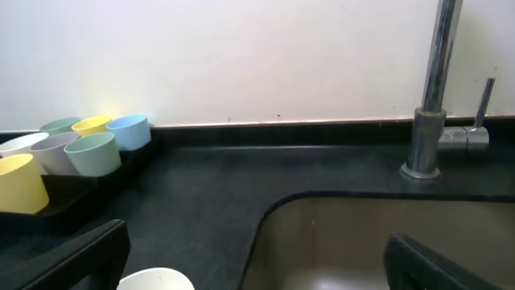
Comparing the white cup near (156,278) with the faucet near (419,167), the object closer to the gripper's fingertips is the white cup.
When the yellow cup near (24,196) and the shallow black square tray near (79,205) are compared, the object closer to the robot's fingertips is the shallow black square tray.
